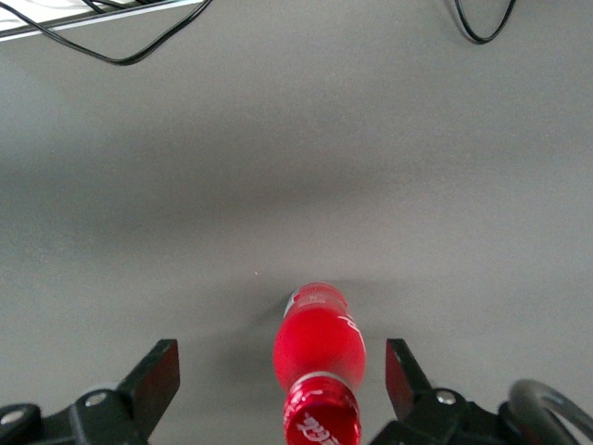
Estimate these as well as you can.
> how far between the red coke bottle at pixel (x=320, y=345) and the point at (x=256, y=52)
255 millimeters
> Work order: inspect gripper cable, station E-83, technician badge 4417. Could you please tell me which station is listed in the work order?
Station E-83
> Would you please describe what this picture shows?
A red bottle with white lettering is on a plain grey surface between the two black jaws of a gripper, with some black cables near the top edge.
> Estimate the true distance between the point at (x=577, y=29) and the point at (x=395, y=276).
266 millimeters
> Estimate depth: the red coke bottle at pixel (x=320, y=345).
171 millimeters
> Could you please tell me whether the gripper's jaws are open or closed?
They are open.
